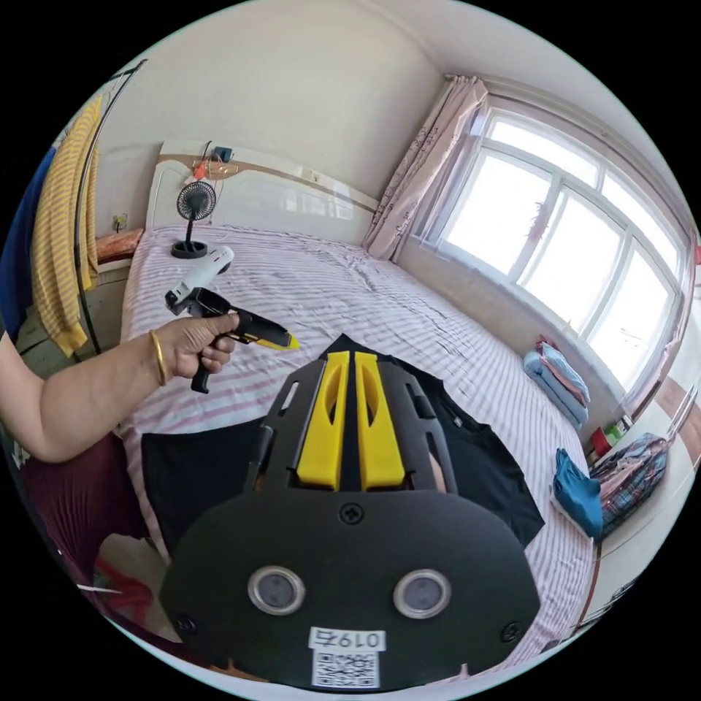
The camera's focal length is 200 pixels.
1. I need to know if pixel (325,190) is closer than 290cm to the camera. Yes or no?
Yes.
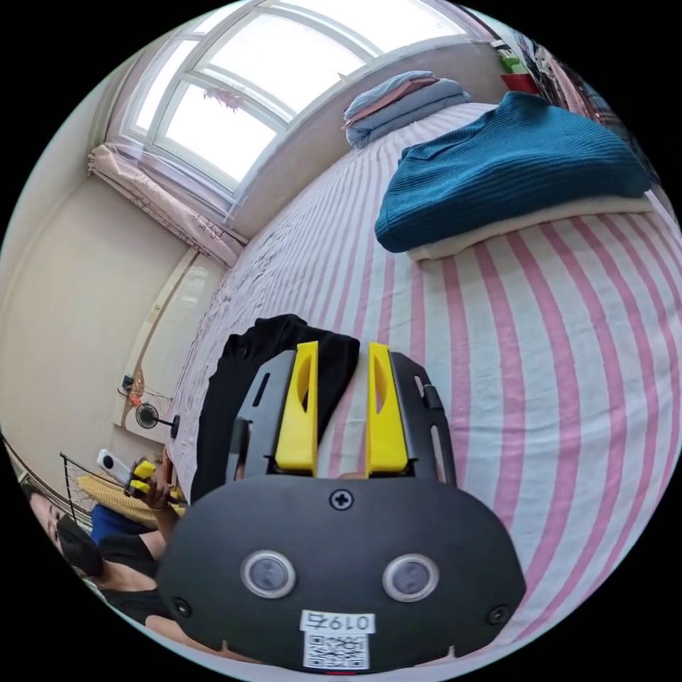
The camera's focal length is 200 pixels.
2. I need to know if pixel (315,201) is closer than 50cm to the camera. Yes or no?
No.
